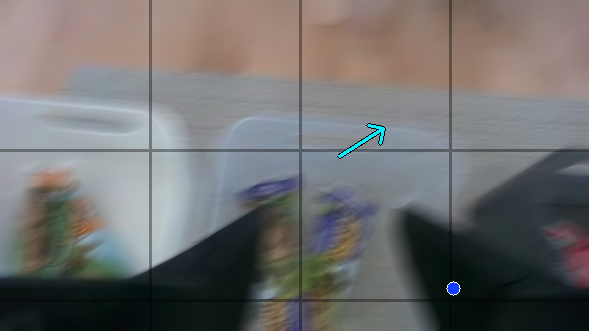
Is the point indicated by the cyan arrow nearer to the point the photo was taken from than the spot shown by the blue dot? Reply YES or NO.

NO

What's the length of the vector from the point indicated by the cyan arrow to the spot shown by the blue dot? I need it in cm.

11.6 cm

